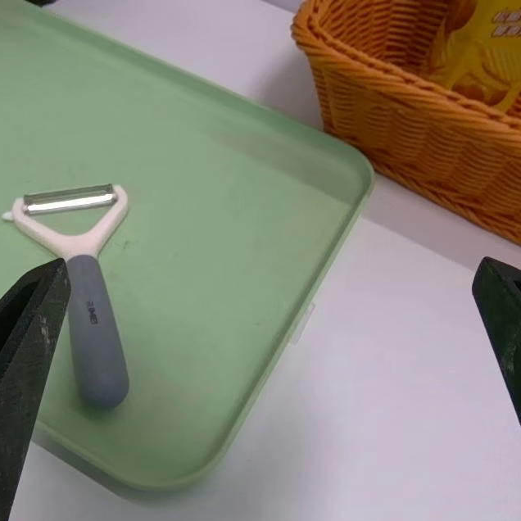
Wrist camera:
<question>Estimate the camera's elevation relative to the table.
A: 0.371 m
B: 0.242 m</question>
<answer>B</answer>
